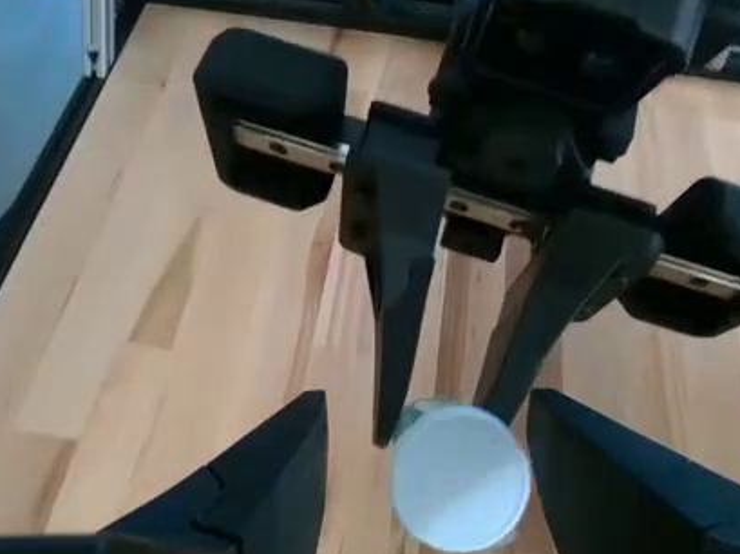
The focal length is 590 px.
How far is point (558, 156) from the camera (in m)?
0.164
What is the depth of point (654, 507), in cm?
6.6
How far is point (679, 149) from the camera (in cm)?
51.3
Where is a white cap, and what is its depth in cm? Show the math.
Pixel: (462, 471)
Endpoints: (461, 406), (461, 553)
Size in the image = 553 - 406 = 147 px
Physical size ~ 2.8 cm
Depth = focal length * physical size / size in the image = 590 * 2.8 / 147 = 11.2 cm
